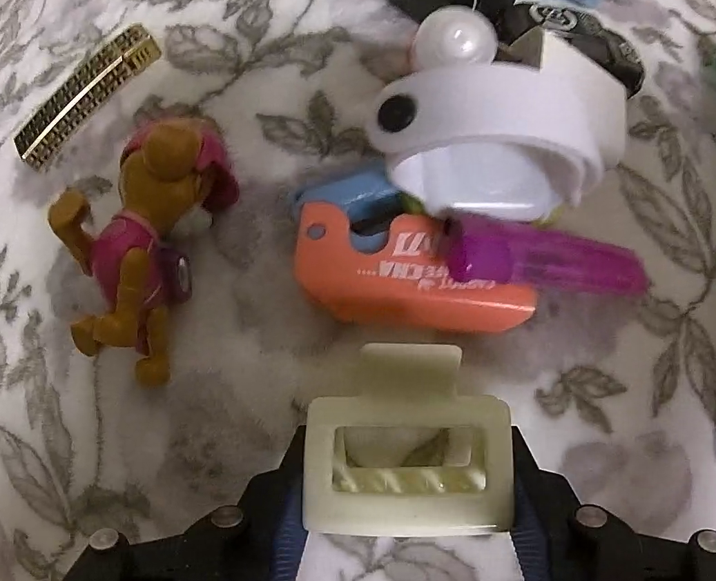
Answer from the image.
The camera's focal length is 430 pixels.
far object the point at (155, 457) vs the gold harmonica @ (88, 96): the gold harmonica @ (88, 96)
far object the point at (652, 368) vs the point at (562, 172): the point at (652, 368)
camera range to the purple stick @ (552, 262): 0.11 metres
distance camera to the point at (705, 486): 0.12 metres
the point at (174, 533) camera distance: 0.12 metres
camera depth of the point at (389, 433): 0.10 metres
